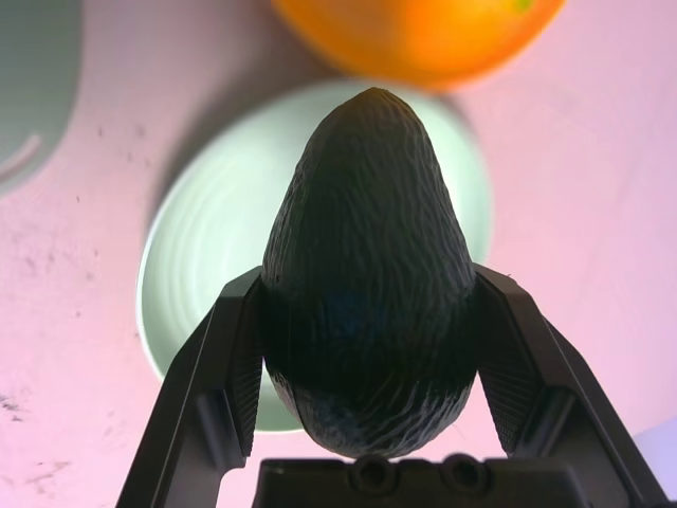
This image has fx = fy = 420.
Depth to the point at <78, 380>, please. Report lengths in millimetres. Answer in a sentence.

Seen from the camera, the point at <78, 380> lies at a depth of 206 mm.

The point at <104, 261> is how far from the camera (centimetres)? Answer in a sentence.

The distance from the camera to the point at <104, 261> is 18.5 cm.

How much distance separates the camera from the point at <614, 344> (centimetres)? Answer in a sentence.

The camera is separated from the point at <614, 344> by 42.4 cm.

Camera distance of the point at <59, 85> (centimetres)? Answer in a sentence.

The camera is separated from the point at <59, 85> by 15.0 cm.

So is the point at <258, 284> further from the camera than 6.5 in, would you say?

Nope

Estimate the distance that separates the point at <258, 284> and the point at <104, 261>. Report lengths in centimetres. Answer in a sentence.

The segment joining the point at <258, 284> and the point at <104, 261> has a length of 11.1 cm.

